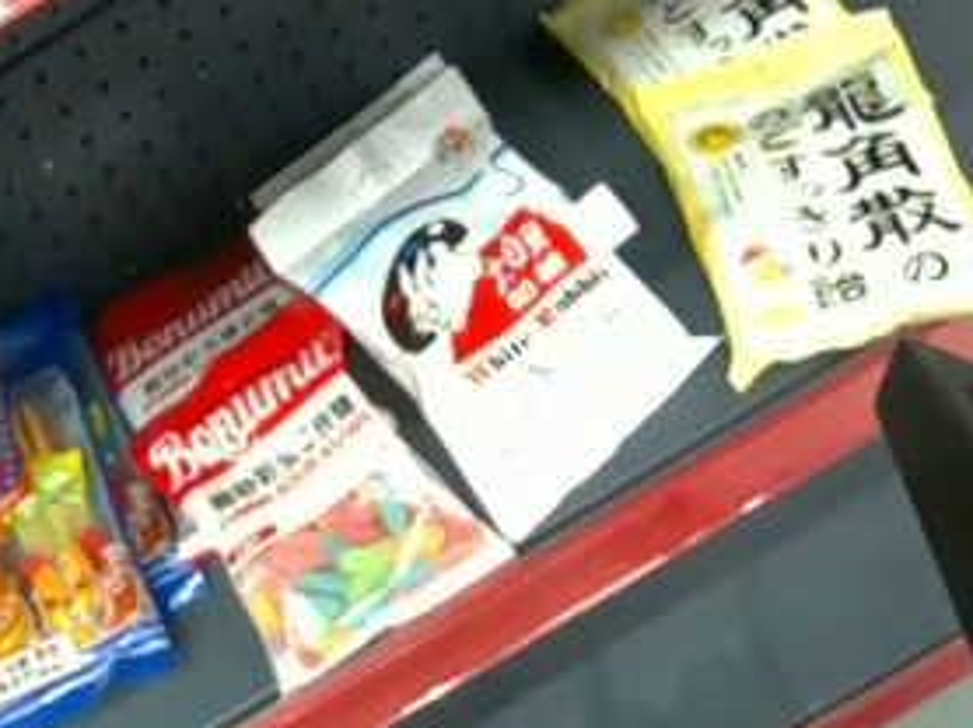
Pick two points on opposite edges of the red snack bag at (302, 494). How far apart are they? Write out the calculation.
Real size ≈ 16.2 cm
Endpoints: (208, 371), (399, 622)
Size in the image = √((399 - 208)² + (622 - 371)²) = 315 px
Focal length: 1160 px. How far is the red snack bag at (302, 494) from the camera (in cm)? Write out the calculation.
Depth = focal length × real size / size in the image = 1160 × 16.2 / 315 = 59.7 cm
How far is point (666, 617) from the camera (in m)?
0.907
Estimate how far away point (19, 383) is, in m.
0.646
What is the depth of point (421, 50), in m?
0.672
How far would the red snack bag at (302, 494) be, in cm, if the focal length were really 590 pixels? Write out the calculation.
Depth = focal length × real size / size in the image = 590 × 16.2 / 315 = 30.3 cm
